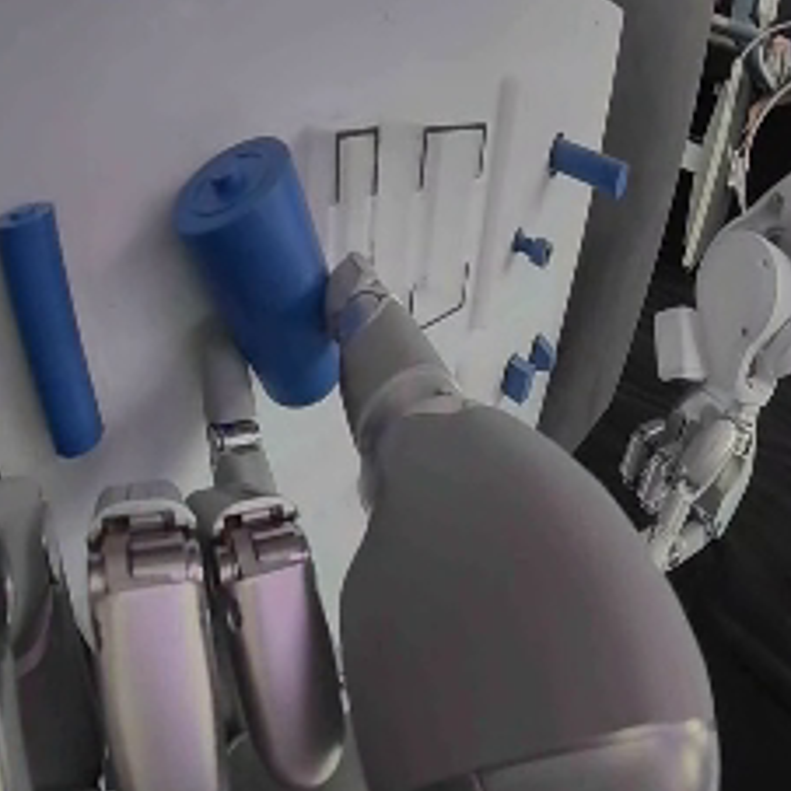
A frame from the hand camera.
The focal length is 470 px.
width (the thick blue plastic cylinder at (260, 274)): 1.2 in.
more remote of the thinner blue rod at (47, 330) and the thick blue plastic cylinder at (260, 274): The thick blue plastic cylinder.
